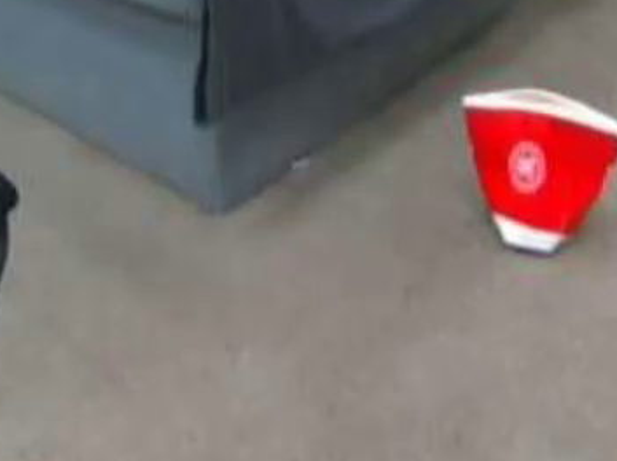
Measure the width of the red-and-white paper bowl at (546, 149) from the image. Answer in inches. Number only.

5.0

what is distance of the red-and-white paper bowl at (546, 149) to the camera
Answer in inches. Number only.

31.5

